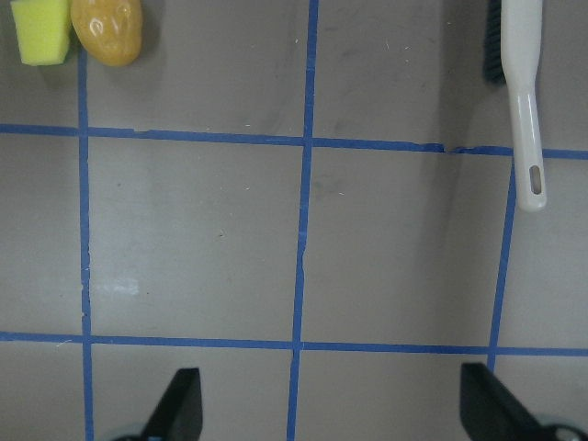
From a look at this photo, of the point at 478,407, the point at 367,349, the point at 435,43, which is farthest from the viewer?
the point at 367,349

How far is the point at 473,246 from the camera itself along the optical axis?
0.502m

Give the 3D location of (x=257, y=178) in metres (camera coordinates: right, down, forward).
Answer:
(-0.042, -0.049, 0.479)

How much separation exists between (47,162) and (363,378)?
443 millimetres

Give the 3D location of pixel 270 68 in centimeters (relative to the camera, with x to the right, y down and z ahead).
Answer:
(-2.7, -16.7, 46.2)

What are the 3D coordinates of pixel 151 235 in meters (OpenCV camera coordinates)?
(-0.164, 0.015, 0.485)

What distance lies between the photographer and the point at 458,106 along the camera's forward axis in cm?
47.6

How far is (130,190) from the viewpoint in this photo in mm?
476

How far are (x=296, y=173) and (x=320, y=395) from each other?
0.273 metres

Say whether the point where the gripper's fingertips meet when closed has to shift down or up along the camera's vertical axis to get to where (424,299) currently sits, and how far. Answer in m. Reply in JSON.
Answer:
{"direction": "down", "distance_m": 0.035}

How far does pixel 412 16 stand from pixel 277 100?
0.172 meters

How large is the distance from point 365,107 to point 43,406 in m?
0.520

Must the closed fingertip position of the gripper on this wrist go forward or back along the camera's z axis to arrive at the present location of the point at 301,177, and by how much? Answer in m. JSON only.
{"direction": "forward", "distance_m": 0.321}

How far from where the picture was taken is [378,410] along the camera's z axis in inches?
20.85

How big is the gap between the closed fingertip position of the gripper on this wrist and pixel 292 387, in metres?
0.388

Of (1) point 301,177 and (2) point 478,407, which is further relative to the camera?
(1) point 301,177

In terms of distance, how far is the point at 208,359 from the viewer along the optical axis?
511 mm

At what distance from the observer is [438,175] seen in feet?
1.598

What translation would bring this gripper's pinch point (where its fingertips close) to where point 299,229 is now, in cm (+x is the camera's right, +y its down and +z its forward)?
(-0.8, -5.0, 33.0)

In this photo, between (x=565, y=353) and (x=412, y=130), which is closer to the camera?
(x=412, y=130)

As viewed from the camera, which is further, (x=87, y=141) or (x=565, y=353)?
(x=565, y=353)

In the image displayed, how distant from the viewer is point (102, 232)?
1.582ft

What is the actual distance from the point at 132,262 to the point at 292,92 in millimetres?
264

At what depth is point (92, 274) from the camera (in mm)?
489

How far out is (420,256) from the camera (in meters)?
0.501

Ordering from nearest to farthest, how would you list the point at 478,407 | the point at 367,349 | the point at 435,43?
the point at 478,407
the point at 435,43
the point at 367,349

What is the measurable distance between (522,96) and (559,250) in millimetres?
203
